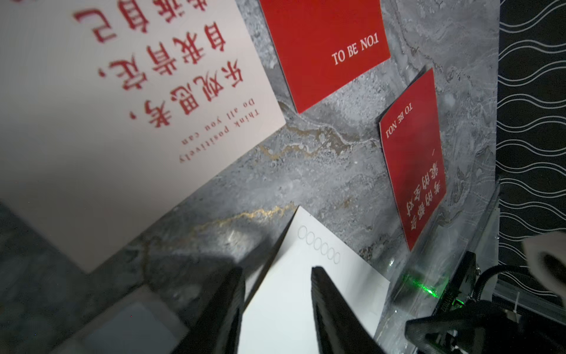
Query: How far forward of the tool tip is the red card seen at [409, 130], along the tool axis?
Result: About 10.9 cm
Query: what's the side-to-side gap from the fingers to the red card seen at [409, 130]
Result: Right: 11.7 cm
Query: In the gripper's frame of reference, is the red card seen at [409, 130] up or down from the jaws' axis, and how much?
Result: Up: 3.6 cm
